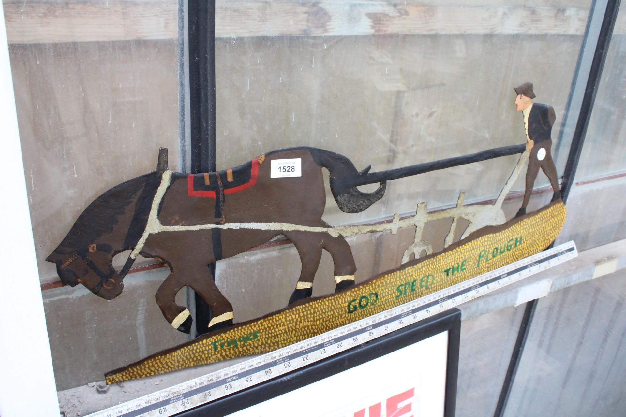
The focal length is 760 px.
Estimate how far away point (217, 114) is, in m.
1.010
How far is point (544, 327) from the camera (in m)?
1.557
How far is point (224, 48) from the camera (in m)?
0.989
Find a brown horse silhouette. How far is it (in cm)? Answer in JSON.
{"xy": [211, 227], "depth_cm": 102.3}
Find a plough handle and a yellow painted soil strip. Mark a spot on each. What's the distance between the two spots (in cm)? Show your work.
Plough handle: pixel (439, 165), depth: about 117.0 cm
Yellow painted soil strip: pixel (363, 297), depth: about 114.8 cm
Gap across the image: about 23.4 cm
Depth gap = 117.0 - 114.8 = 2.2 cm
Total distance = sqrt(gap across the image^2 + depth gap^2) = sqrt(23.4^2 + 2.2^2) = 23.5 cm
